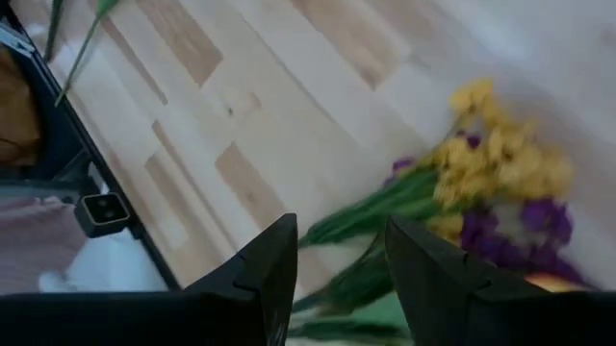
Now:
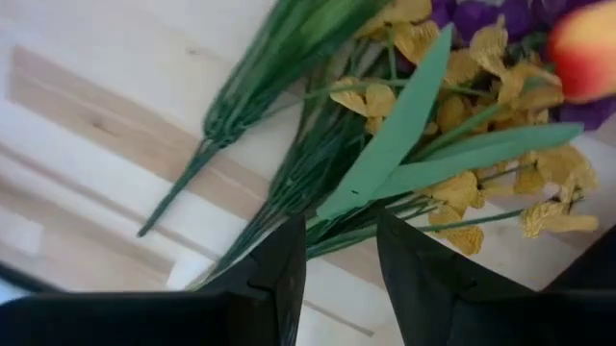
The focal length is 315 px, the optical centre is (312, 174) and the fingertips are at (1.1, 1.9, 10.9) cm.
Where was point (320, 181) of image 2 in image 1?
[364, 293]
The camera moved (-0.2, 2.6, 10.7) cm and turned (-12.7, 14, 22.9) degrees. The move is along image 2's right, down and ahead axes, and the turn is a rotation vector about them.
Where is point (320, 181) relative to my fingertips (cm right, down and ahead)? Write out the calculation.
In image 1: (364, 293)
Lens distortion: small
Without the rotation = (364, 293) rotated by (12.7, -14, -22.9) degrees = (313, 206)
Disparity in y = 206 - 181 = 25 px
Pixels from centre = 206 - 174 = 32 px
Depth = (focal length × move down - pixels from centre × move ahead) / disparity = (315 × 2.6 - 32 × 10.7) / 25 = (819 - 342.4) / 25 = 476.6 / 25 = 19.1 cm
Right of the camera = (x - centre x) × depth / focal length = (320 - 312) × 19.1 / 315 = 0.5 cm
Down from the camera = (y - centre y) × depth / focal length = (181 - 174) × 19.1 / 315 = 0.4 cm
Offset = (right, down, depth) - fingertips = (0.5, 0.4, 19.1) - (1.1, 1.9, 10.9) = (-0.6, -1.5, 8.2) cm
If I closed now, would that point be between the fingertips? no
